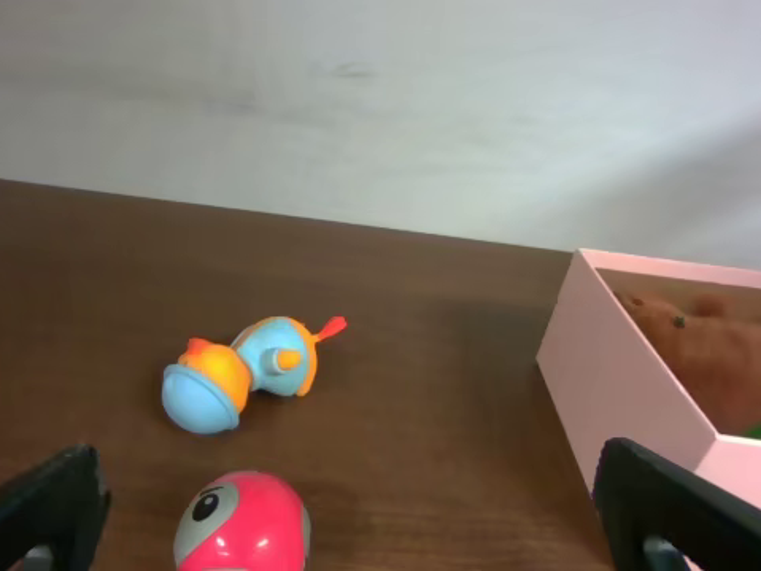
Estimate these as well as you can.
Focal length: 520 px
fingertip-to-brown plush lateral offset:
right by 23.1 centimetres
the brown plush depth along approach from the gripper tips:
20.2 centimetres
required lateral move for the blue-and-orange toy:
left
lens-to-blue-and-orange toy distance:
32.8 centimetres
